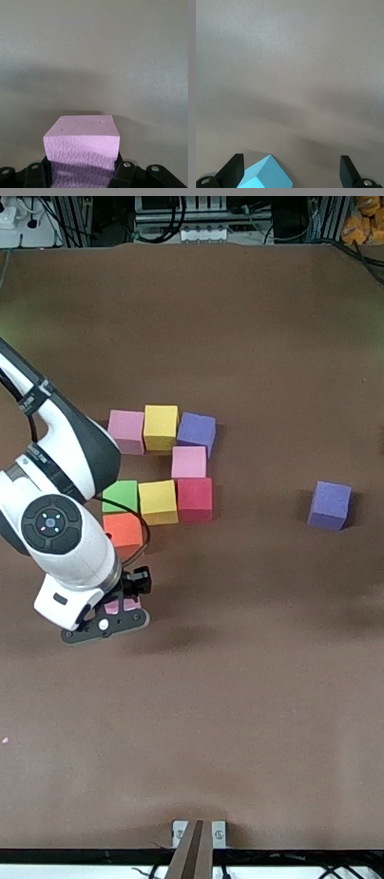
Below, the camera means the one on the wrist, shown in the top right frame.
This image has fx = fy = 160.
Operator: Does the light blue block @ (x=262, y=181) appear on the right-hand side relative to the gripper? Yes or no?
Robot: no
Operator: What distance along the pointing axis separates the jaws from the light blue block @ (x=262, y=181), in inches?
Robot: 1.6 inches
